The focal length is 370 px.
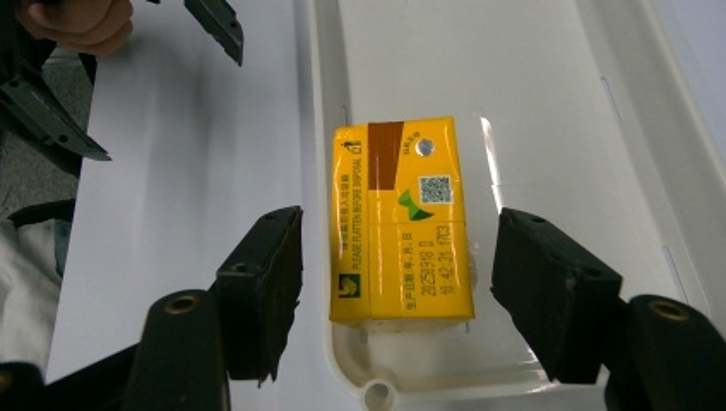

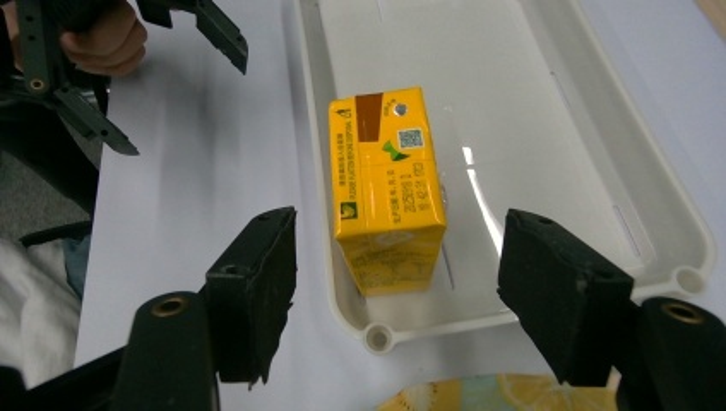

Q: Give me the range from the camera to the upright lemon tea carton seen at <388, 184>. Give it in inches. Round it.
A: Approximately 6 inches.
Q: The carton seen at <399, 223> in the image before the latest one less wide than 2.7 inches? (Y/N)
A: Y.
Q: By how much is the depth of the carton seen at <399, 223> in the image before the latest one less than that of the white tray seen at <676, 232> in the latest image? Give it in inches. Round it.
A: 4 inches.
